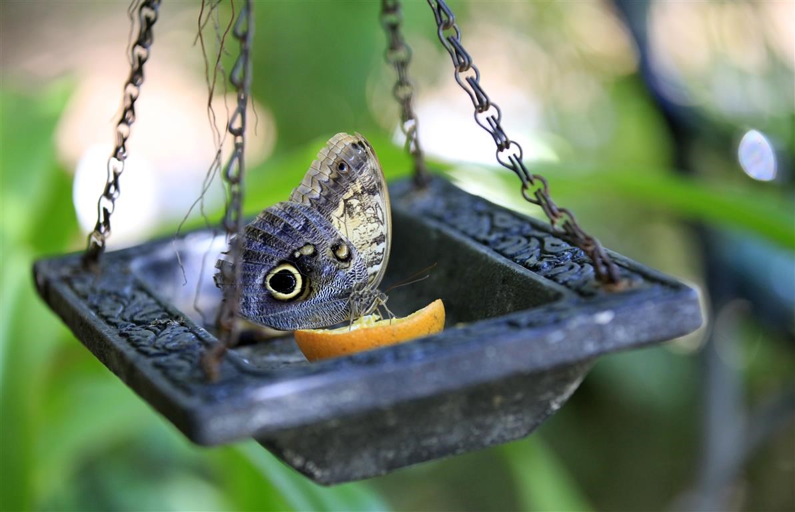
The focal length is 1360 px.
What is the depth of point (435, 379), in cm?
53.7
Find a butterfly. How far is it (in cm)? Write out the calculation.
Pixel: (318, 245)
Opposite edges: (262, 325), (377, 157)
Size in the image = √((377 − 262)² + (325 − 157)²) = 204 px
Physical size ≈ 9.7 cm
Depth = focal length × physical size ÷ size in the image = 1360 × 9.7 ÷ 204 = 64.7 cm
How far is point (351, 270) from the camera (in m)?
0.655
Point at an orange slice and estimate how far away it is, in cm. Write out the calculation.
Pixel: (369, 333)
Opposite edges: (298, 347), (443, 318)
Size in the image = √((443 − 298)² + (347 − 318)²) = 148 px
Physical size ≈ 6.6 cm
Depth = focal length × physical size ÷ size in the image = 1360 × 6.6 ÷ 148 = 60.6 cm
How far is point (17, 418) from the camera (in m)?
0.805
